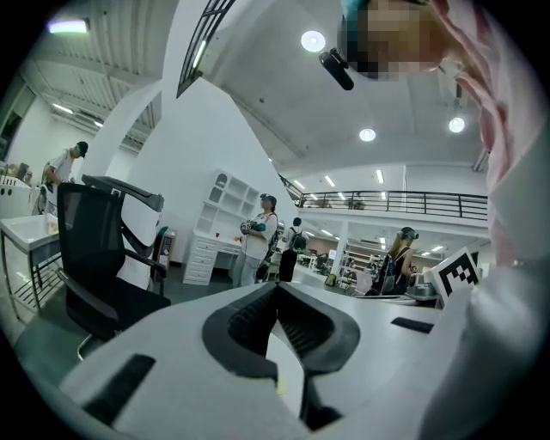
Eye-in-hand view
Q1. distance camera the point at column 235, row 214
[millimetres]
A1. about 2385 millimetres

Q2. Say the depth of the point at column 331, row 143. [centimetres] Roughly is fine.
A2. about 514 centimetres

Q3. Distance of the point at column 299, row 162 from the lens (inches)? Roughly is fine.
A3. about 257 inches

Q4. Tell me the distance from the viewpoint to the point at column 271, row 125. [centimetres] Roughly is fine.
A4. about 540 centimetres

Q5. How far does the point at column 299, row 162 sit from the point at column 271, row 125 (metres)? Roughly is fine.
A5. about 2.36 metres

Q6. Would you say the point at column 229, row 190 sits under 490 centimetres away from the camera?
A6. yep

